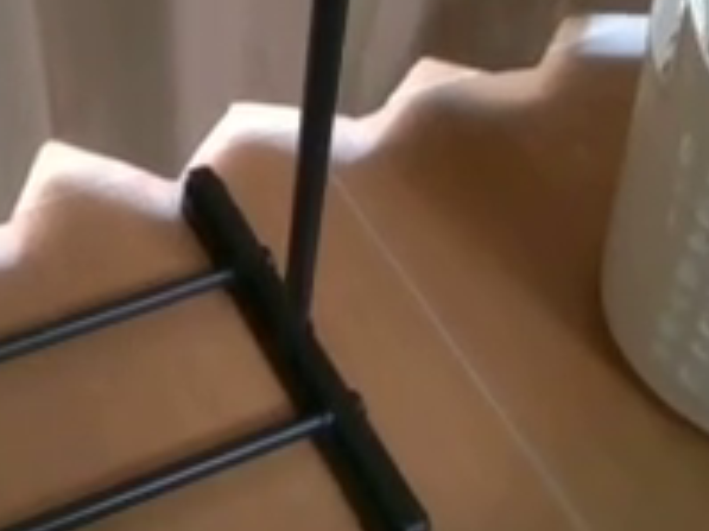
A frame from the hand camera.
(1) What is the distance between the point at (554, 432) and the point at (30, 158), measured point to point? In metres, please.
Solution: 0.52 metres.
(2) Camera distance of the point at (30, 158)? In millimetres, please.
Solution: 1056 millimetres.
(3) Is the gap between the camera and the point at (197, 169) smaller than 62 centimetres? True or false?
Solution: False.
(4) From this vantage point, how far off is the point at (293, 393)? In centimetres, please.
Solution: 97 centimetres.
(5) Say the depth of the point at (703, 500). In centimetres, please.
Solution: 96 centimetres.
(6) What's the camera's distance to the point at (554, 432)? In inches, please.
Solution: 39 inches.
